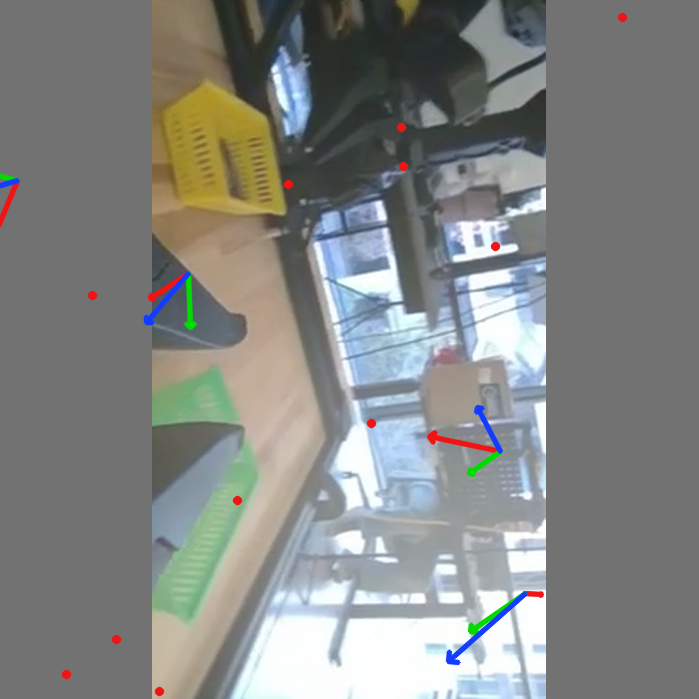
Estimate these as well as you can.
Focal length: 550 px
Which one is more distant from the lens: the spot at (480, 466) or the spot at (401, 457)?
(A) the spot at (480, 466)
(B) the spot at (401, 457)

B

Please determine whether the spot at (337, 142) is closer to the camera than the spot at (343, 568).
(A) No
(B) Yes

B

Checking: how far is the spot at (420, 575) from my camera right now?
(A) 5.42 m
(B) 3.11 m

B

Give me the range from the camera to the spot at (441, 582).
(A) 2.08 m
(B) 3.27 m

B

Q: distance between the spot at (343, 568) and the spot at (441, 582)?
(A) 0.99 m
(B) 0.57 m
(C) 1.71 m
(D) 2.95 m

B

